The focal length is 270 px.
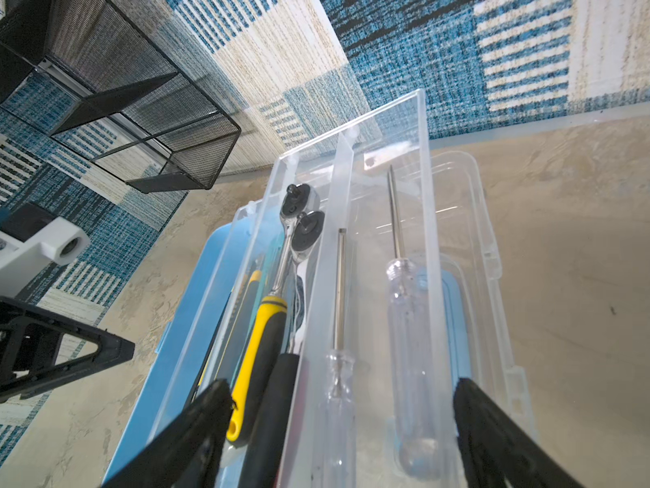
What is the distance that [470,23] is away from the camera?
0.803ft

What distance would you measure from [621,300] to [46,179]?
92.9cm

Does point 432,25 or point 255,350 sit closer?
point 255,350

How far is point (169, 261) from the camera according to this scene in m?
0.60

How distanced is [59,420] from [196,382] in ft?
1.68

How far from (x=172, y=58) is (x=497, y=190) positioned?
0.52m

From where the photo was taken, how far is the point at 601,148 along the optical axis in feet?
0.69

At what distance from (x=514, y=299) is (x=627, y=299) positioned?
2.36 inches

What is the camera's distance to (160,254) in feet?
2.13

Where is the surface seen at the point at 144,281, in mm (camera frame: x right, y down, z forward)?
(-389, 76, 624)

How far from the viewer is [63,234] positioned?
0.26 metres

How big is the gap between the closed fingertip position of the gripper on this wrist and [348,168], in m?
0.14

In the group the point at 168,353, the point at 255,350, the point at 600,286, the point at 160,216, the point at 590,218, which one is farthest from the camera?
the point at 160,216

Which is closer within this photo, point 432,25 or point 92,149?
point 432,25

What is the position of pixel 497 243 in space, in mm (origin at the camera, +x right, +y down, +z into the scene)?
(145, 0, 221)

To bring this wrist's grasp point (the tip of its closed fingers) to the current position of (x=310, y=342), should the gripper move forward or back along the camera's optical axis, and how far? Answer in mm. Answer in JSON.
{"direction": "forward", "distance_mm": 34}

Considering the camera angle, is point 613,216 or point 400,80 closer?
point 613,216

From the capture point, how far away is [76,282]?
2.224ft

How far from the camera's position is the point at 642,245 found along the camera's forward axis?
0.17 metres

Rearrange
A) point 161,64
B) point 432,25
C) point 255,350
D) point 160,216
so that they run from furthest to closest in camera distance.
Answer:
point 160,216
point 161,64
point 432,25
point 255,350

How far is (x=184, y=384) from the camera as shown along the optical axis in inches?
8.69

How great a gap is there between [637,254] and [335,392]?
0.692ft

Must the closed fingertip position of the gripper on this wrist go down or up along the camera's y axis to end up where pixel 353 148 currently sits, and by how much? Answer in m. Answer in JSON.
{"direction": "up", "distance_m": 0.114}

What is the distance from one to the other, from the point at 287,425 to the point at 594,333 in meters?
0.19

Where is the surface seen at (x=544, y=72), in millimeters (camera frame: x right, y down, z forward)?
(210, -153, 247)

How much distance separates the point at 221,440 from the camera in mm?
91

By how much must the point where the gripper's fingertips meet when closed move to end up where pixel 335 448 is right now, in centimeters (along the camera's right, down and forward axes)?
(-0.1, 2.1, 0.8)
